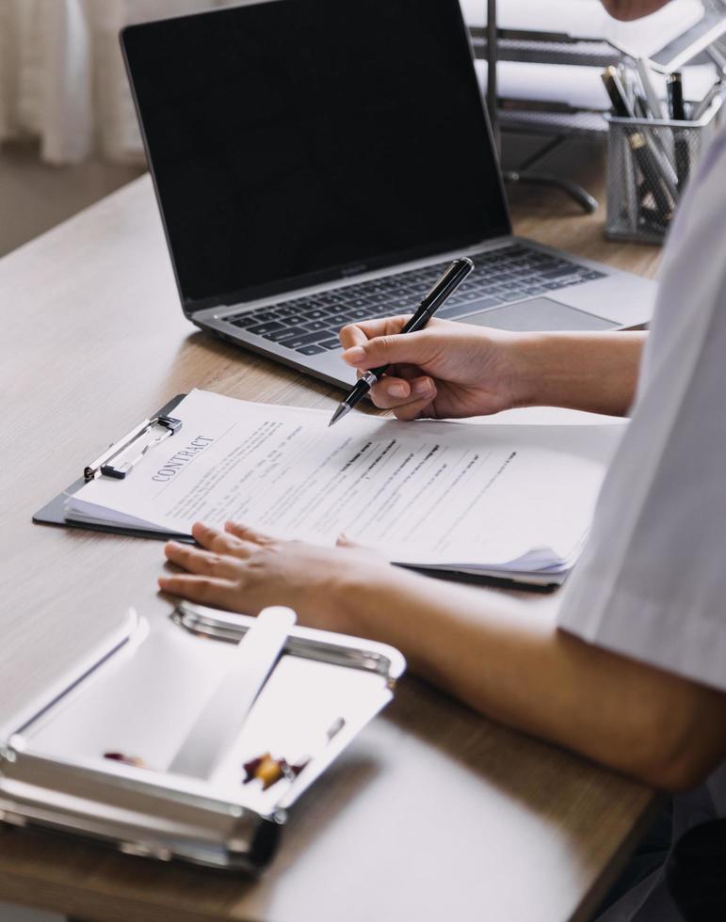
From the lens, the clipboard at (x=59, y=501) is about 999 mm away.
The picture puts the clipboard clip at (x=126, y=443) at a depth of 1036 mm.
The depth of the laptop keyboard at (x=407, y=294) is 1261 mm.
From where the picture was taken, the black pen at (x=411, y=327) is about 1110 mm away.
